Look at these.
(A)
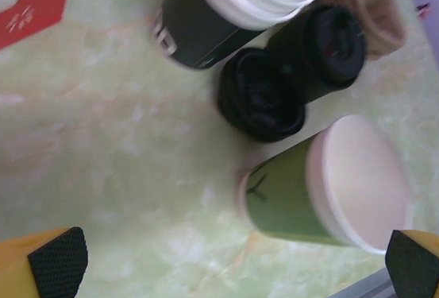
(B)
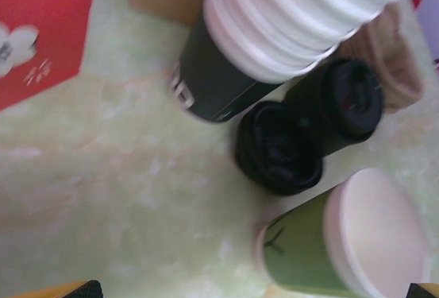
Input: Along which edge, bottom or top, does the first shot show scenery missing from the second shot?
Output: Bottom.
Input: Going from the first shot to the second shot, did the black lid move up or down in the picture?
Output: Down.
